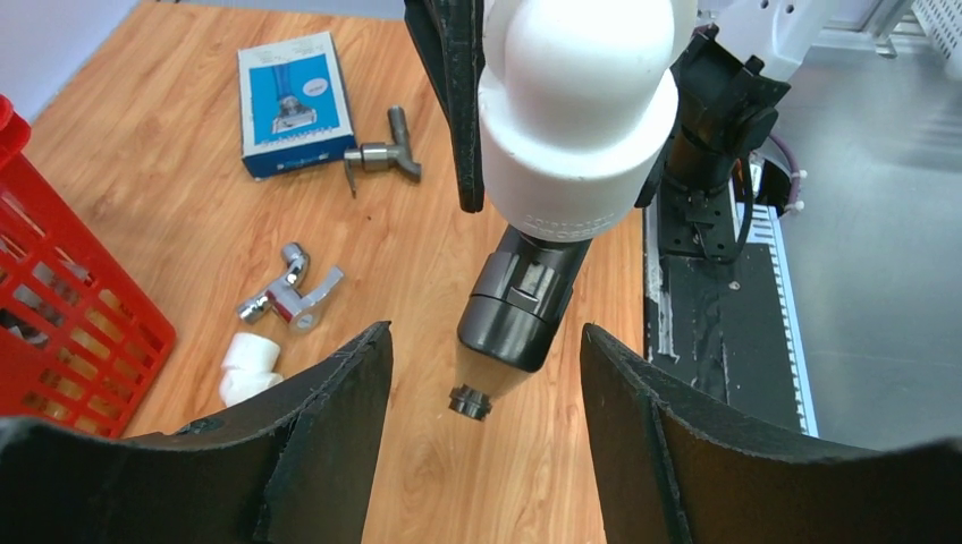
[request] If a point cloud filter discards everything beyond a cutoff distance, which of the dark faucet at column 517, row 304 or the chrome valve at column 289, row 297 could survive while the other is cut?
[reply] The dark faucet
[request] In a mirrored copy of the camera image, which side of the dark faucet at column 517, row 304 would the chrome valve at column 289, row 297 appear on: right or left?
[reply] Right
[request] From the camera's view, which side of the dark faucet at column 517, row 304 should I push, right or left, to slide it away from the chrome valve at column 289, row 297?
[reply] Left
